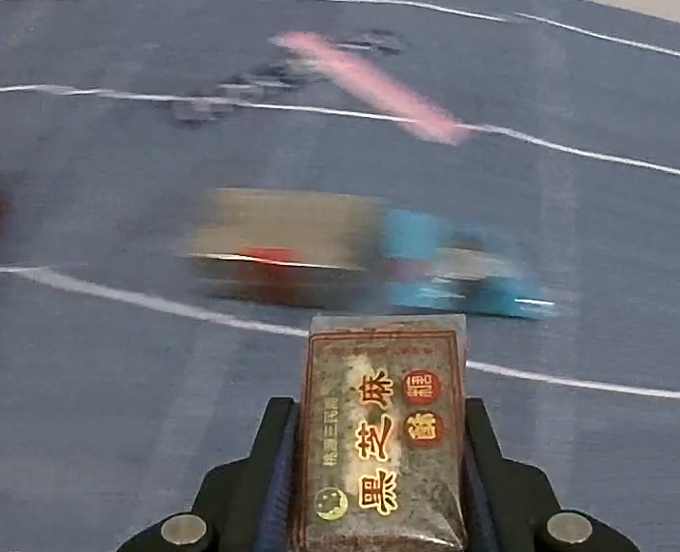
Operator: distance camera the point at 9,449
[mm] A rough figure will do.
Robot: Measured from the camera, the point at 9,449 is 194 millimeters away.
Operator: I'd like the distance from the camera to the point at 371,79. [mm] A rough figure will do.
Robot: Measured from the camera, the point at 371,79 is 311 millimeters away.
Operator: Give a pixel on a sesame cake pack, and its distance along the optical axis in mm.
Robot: 383,441, 105 millimeters
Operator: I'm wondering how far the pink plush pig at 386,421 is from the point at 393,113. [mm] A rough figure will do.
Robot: This image doesn't seem to have a pink plush pig in it.
